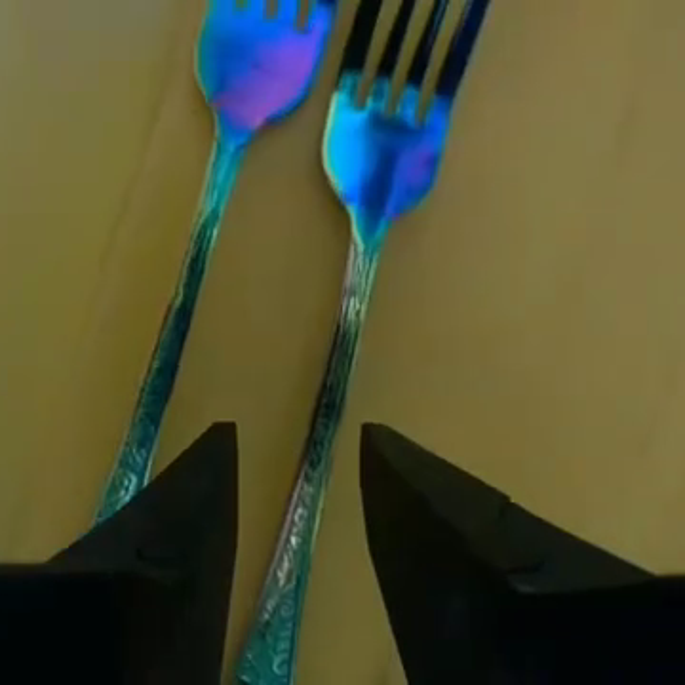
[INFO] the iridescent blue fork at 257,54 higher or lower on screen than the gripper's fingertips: higher
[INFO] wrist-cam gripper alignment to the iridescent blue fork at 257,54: left: 1.0 centimeters, up: 6.9 centimeters
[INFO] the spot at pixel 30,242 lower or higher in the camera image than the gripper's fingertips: higher
